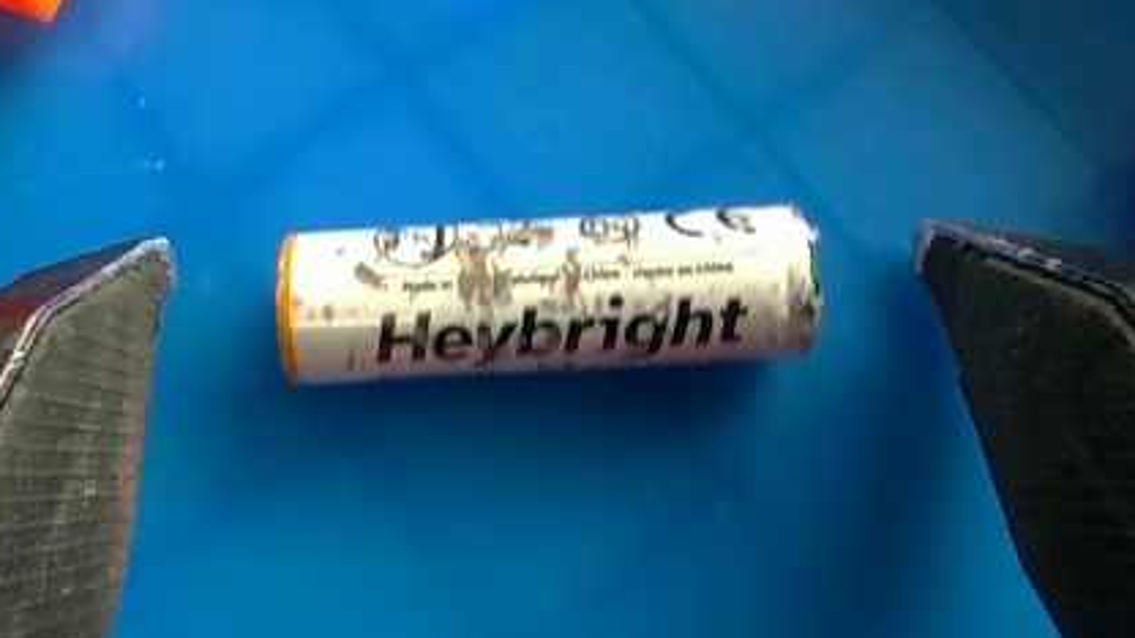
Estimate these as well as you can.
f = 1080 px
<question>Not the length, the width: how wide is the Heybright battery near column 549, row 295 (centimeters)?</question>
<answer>1.3</answer>
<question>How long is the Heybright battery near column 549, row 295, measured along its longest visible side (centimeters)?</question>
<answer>4.6</answer>
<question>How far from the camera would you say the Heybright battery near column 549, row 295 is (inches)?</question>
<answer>3.5</answer>
